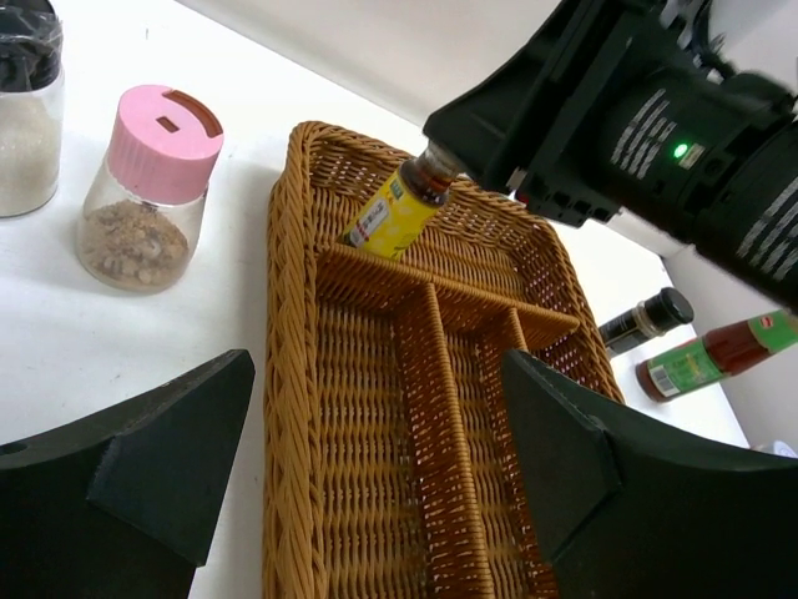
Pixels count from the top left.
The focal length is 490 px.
Exercise: find the lateral displacement from the fingertips to the wicker tray at 289,374.
1: left 4.5 cm
2: right 4.5 cm
1
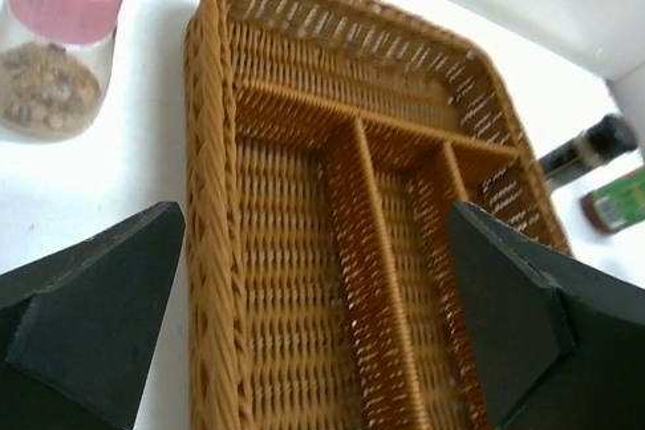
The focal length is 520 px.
Exercise: find the lateral displacement from the fingertips to the pink-capped jar at 57,29.
1: right 11.5 cm
2: left 11.5 cm
2
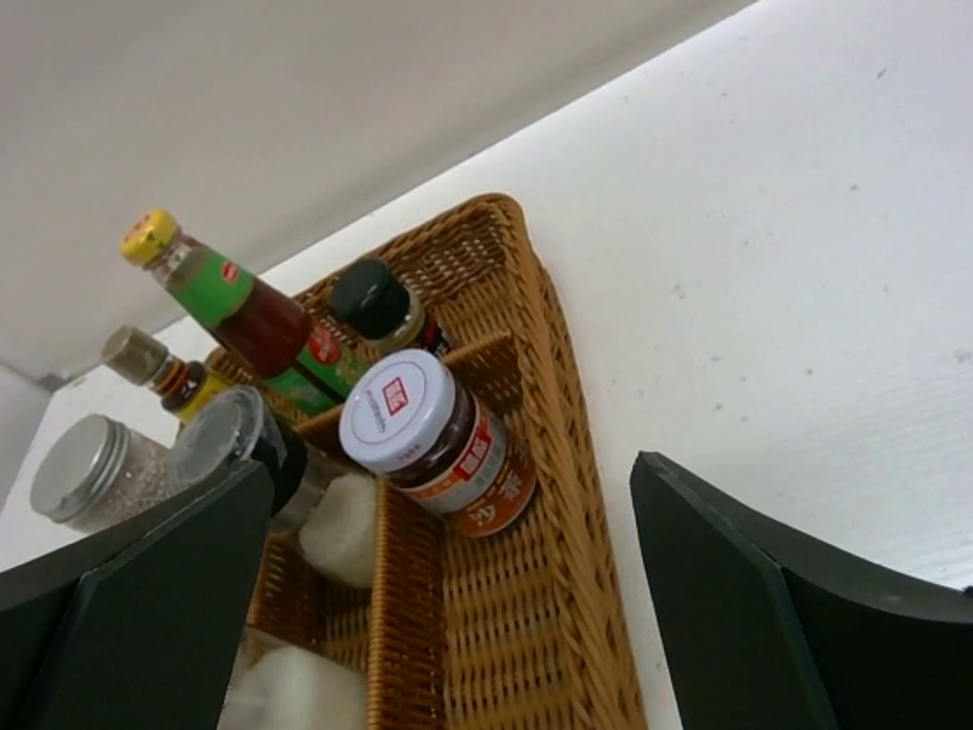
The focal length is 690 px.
Exercise: find the lateral displacement from the fingertips to the tall yellow-capped bottle at 150,237.
1: right 15.9 cm
2: left 15.9 cm
2
